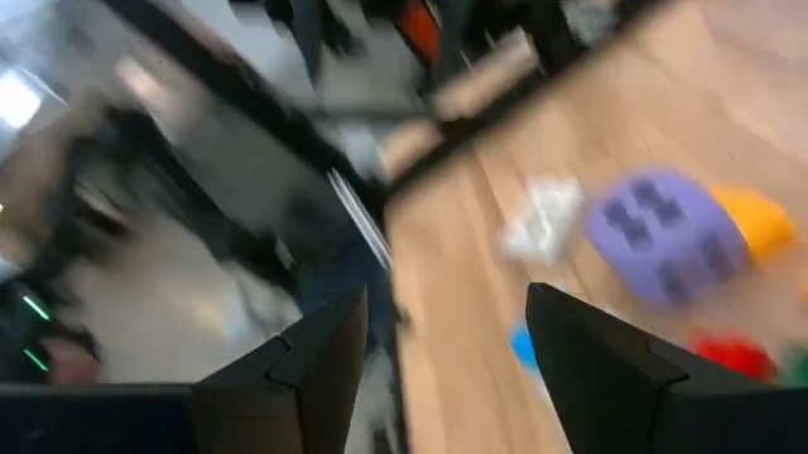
Sideways adjustment for the purple foam die?
[A] 17 centimetres right
[B] 17 centimetres left
A
find the forward offset of the purple foam die from the fingertips along the gripper's pointing direction
[A] 78 centimetres
[B] 17 centimetres
[C] 36 centimetres
B
